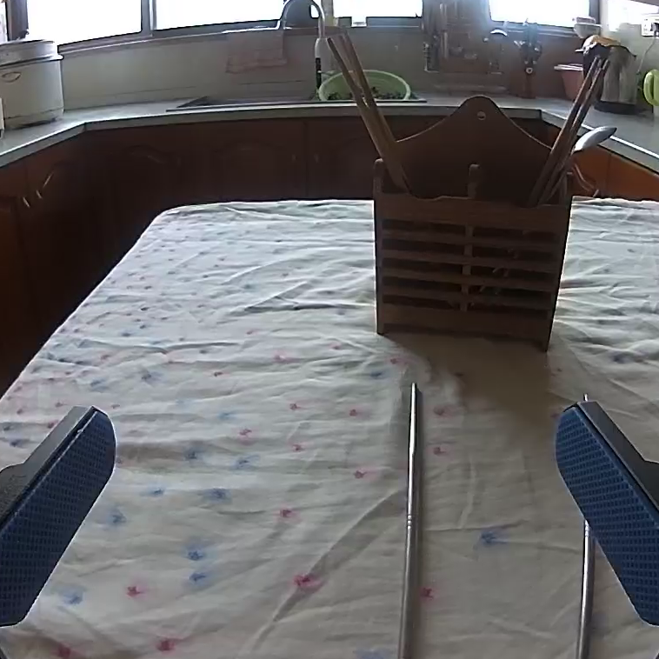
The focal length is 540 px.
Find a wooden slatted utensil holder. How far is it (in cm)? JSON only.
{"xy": [469, 263], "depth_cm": 39.0}
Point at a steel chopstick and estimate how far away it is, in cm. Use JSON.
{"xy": [410, 543], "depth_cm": 23.3}
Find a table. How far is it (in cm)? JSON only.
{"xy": [201, 291], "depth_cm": 50.6}
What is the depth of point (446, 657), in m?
0.172
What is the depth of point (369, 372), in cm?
37.6
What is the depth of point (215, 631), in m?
0.186
